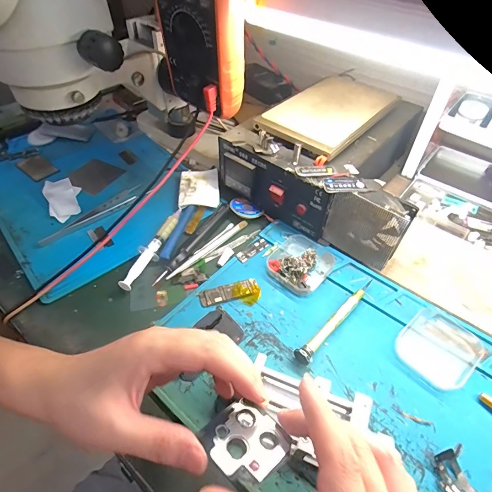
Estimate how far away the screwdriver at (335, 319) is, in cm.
34.3
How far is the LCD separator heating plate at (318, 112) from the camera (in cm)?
44.3
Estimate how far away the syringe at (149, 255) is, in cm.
40.5
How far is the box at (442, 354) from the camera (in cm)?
32.6
